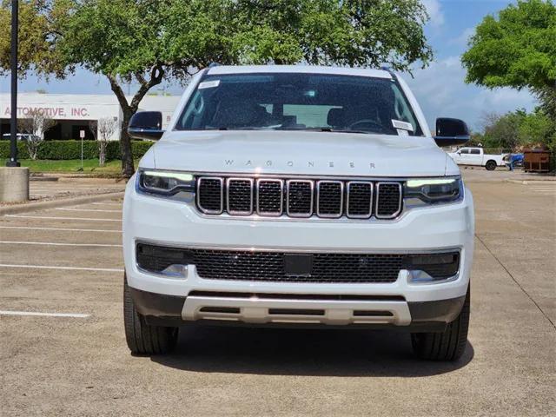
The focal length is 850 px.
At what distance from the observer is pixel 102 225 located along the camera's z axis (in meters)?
13.9

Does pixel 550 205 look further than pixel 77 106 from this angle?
No

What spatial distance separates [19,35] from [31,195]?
1332 centimetres

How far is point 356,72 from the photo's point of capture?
6.46 meters

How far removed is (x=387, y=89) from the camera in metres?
6.25

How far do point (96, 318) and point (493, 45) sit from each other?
49080mm

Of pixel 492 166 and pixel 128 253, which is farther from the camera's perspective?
pixel 492 166

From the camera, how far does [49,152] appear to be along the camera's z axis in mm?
56000

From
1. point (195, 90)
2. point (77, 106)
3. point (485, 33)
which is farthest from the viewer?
point (77, 106)

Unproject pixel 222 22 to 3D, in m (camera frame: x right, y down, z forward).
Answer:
(-1.78, -6.00, 27.39)

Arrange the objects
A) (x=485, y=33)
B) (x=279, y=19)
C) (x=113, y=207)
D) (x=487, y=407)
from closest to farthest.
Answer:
1. (x=487, y=407)
2. (x=113, y=207)
3. (x=279, y=19)
4. (x=485, y=33)

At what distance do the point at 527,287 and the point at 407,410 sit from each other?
4.49 metres

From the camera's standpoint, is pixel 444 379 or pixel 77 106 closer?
pixel 444 379

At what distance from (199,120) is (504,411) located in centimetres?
281

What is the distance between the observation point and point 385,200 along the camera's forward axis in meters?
4.60

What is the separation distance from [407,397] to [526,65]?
1858 inches

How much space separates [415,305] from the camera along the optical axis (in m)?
4.60

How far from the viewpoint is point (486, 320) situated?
6.77 meters

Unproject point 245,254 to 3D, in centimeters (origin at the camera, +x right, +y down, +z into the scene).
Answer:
(-17, 24, 453)

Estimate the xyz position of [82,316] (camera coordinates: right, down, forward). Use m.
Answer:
(-1.51, 0.83, 6.54)

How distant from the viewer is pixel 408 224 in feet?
14.9

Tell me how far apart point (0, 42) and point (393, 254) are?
2950cm

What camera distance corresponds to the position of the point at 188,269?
4.55 m
